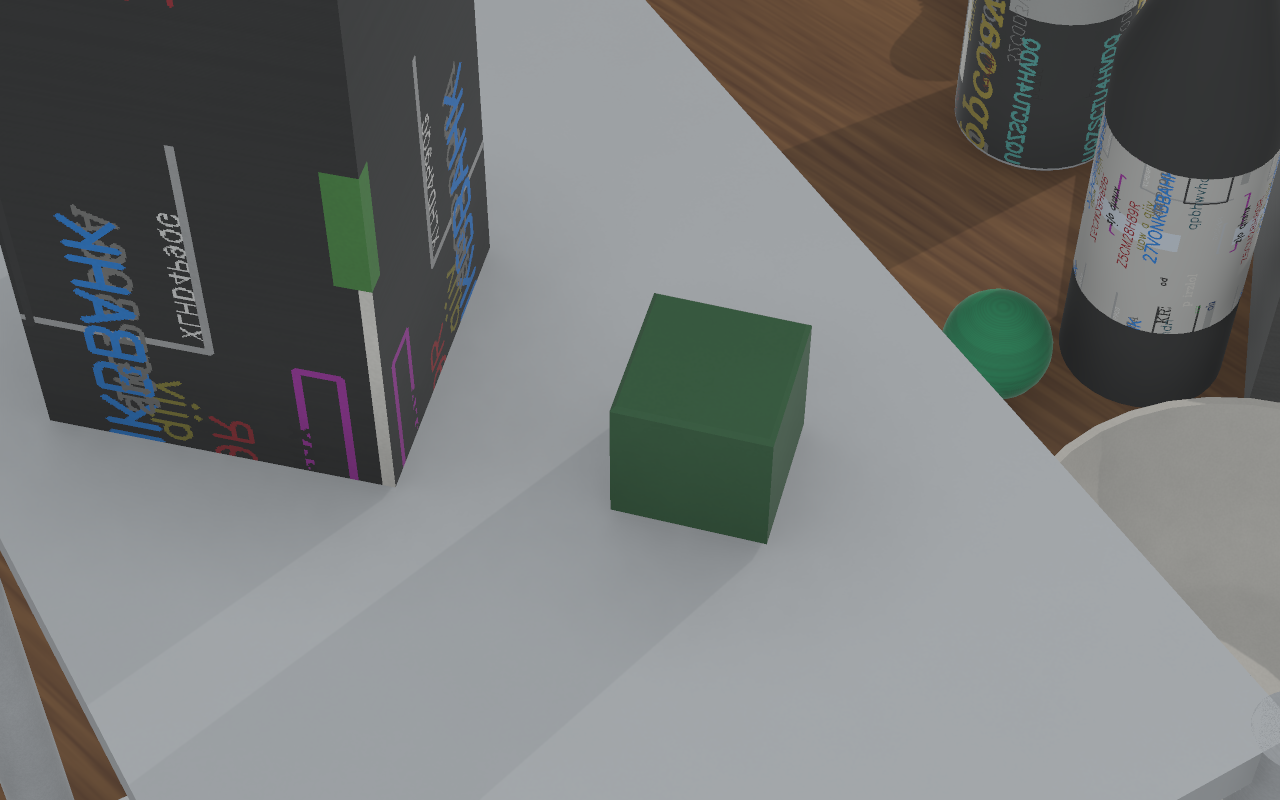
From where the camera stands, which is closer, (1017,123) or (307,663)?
(307,663)

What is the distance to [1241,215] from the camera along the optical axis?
2.648 ft

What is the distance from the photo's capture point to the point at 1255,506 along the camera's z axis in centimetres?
82.5

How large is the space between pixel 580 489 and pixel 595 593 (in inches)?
1.04

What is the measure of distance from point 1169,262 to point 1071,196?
0.132 meters

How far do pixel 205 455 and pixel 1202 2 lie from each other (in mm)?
389

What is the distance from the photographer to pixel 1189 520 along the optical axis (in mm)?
825

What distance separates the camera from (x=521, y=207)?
21.67 inches

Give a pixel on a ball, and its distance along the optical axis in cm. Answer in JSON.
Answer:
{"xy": [1002, 339], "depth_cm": 85.0}

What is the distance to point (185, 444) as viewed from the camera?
50.3 centimetres

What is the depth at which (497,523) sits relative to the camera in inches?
19.36

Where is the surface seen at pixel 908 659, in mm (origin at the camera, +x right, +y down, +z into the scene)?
(52, 50, 471)

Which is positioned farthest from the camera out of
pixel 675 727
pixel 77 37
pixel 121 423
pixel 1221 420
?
pixel 1221 420

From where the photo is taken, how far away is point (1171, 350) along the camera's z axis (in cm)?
85.3

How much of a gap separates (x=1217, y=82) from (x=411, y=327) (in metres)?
0.370

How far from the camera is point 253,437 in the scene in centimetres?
49.5

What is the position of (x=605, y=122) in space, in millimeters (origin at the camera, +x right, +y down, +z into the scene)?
(-8, -65, 569)

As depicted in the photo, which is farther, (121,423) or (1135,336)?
(1135,336)
